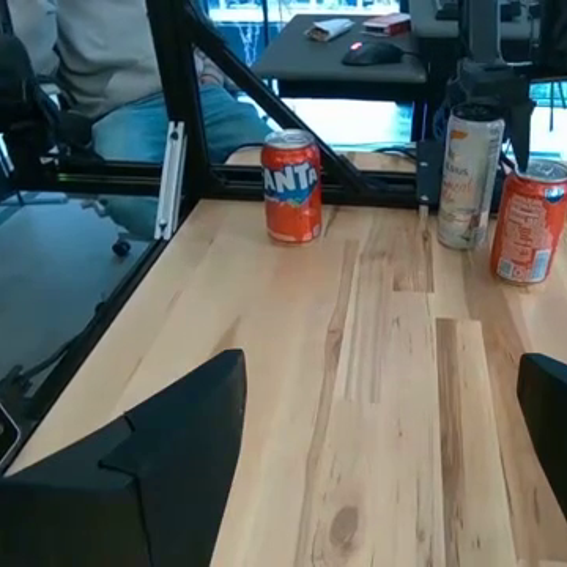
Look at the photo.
Relative to the camera, the red can near (290, 156) sits at a depth of 0.544 metres.
Tip to tip, the red can near (290, 156) measures about 0.128 metres.
The width of the red can near (290, 156) is 0.061 metres.
